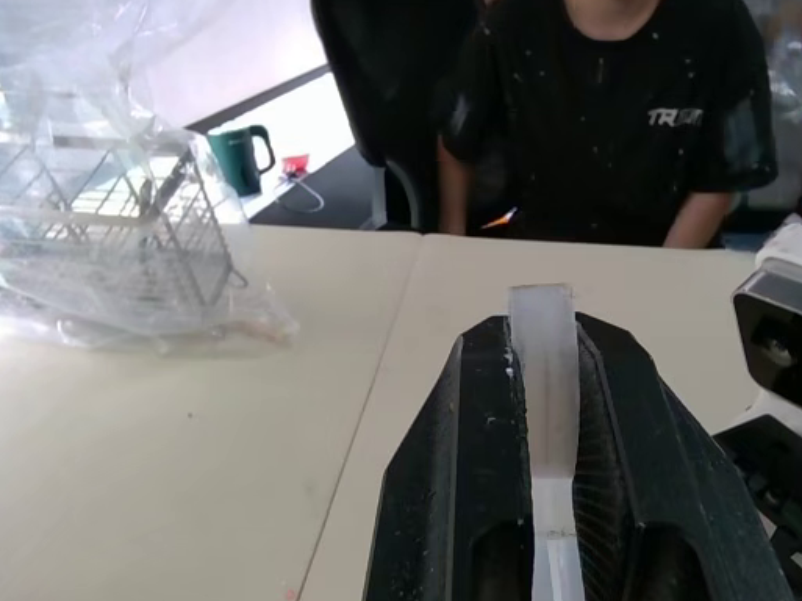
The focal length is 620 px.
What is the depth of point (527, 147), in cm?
92.0
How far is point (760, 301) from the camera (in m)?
0.155
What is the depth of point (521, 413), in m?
0.073
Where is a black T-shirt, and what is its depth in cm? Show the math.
Position in the image: (608, 129)
Opposite edges: (446, 120), (770, 95)
Size in pixels = sqrt((770 - 446)^2 + (120 - 95)^2) = 325 px
Real size: about 46.8 cm
Depth = focal length * real size / size in pixels = 620 * 46.8 / 325 = 89.3 cm
